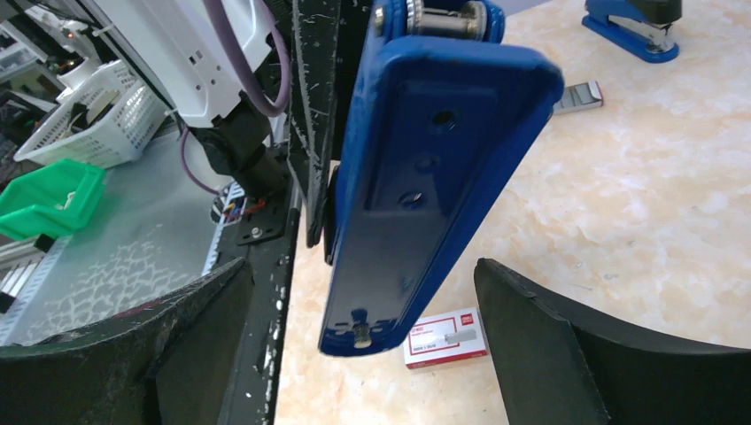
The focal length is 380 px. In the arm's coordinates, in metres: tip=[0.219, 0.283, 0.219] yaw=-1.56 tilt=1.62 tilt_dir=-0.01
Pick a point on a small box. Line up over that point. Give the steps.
Small box: pixel (445, 340)
Spot straight below the gripper: (455, 416)
Gap right in the picture: about 0.001 m
Gap up in the picture: about 0.055 m
Picture right, in the arm's axes = (cos(yaw), sin(yaw)) = (cos(-1.56), sin(-1.56)) = (0.011, -1.000)
Picture up, in the arm's axes = (-sin(yaw), cos(yaw)) = (1.000, 0.011)
Move = gap right * picture right + gap up * picture up = 0.001 * (0.011, -1.000) + 0.055 * (1.000, 0.011) = (0.055, 0.000) m
New position = tip + move = (0.219, 0.283) + (0.055, 0.000) = (0.274, 0.283) m
Length of the move = sqrt(0.055^2 + 0.000^2) = 0.055 m
Lined up before the move (within 0.02 m)? 0.055 >= 0.02, so no
